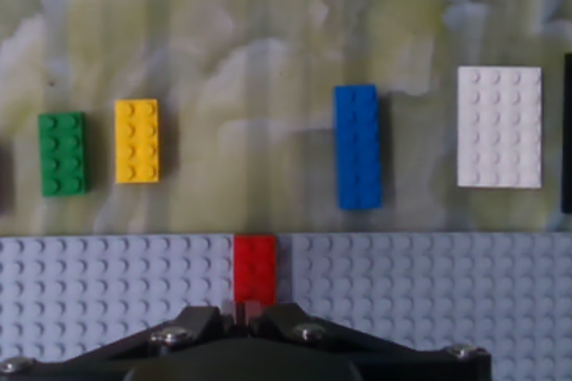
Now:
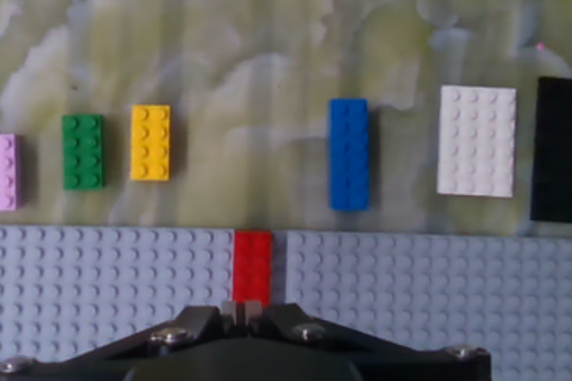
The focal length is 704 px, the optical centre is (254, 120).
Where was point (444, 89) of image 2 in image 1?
[461, 71]
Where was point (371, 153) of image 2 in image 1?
[382, 145]
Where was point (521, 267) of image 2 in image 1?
[553, 265]
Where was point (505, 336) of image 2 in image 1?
[538, 342]
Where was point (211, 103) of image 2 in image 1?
[204, 95]
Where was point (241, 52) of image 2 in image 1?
[235, 38]
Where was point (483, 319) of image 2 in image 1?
[513, 324]
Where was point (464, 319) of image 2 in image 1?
[492, 324]
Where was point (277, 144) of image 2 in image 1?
[278, 138]
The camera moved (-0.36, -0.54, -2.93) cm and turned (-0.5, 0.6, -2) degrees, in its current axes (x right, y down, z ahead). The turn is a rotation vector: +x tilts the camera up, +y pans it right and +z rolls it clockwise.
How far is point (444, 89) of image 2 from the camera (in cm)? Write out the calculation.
Match in image 1: (461, 71)
Lens distortion: small
With the camera's turn undone = (461, 71) rotated by (0.5, -0.6, 2) degrees = (455, 72)
Disparity in y = 72 - 89 = -17 px
Pixels from centre = 72 - 120 = -48 px
Depth = (focal length * move down - pixels from centre * move ahead) / disparity = (704 * (-0.54) - (-48) * (-2.93)) / (-17) = (-380.16 - 140.64) / (-17) = -520.8 / (-17) = 30.6 cm
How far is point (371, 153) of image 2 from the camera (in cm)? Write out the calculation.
Match in image 1: (382, 145)
Lens distortion: small
With the camera's turn undone = (382, 145) rotated by (0.5, -0.6, 2) degrees = (374, 143)
Disparity in y = 143 - 153 = -10 px
Pixels from centre = 143 - 120 = 23 px
Depth = (focal length * move down - pixels from centre * move ahead) / disparity = (704 * (-0.54) - 23 * (-2.93)) / (-10) = (-380.16 - (-67.39)) / (-10) = -312.77 / (-10) = 31.3 cm
